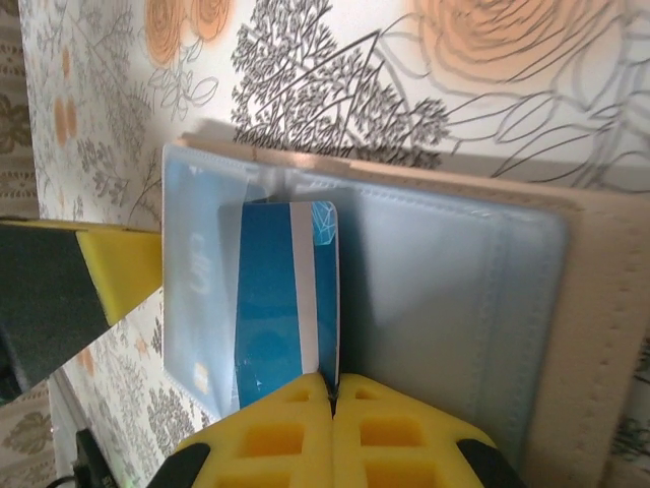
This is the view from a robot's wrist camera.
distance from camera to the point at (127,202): 22 centimeters
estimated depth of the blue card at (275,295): 10 centimeters
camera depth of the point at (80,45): 25 centimeters
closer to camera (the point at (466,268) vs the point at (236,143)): the point at (466,268)
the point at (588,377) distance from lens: 6 centimeters
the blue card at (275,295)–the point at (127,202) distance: 16 centimeters
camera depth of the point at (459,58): 7 centimeters
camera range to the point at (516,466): 7 centimeters
